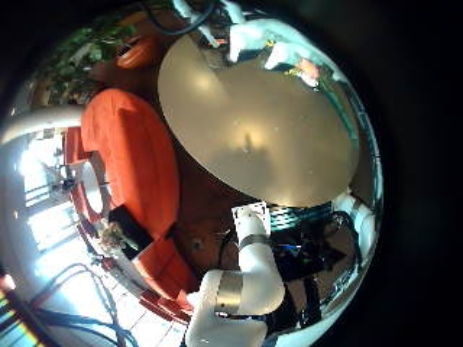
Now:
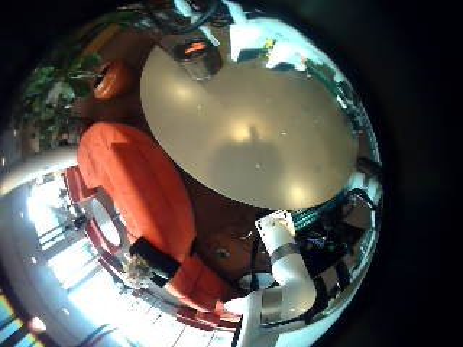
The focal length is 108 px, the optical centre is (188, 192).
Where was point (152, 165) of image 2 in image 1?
[152, 140]
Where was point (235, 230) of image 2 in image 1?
[213, 226]
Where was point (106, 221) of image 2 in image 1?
[93, 188]
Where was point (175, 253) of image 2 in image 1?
[152, 230]
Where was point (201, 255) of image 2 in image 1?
[177, 240]
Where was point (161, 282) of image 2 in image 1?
[131, 254]
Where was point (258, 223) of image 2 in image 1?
[235, 210]
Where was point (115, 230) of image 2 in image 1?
[99, 198]
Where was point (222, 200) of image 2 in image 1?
[209, 195]
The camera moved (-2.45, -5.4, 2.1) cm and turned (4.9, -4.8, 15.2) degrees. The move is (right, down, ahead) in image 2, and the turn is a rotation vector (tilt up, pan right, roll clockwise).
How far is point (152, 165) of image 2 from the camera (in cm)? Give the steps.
Same point in image 1: (152, 140)
Lens distortion: too large to triangulate
Estimated depth: about 81.3 cm
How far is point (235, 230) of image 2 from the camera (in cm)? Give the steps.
Same point in image 1: (213, 226)
Lens distortion: small
Corrected for the turn = (213, 226) rotated by (-4.9, 4.8, -15.2) degrees = (233, 228)
Disparity in x = 233 - 235 = -2 px, too small to triangulate
Estimated depth: about 111.4 cm
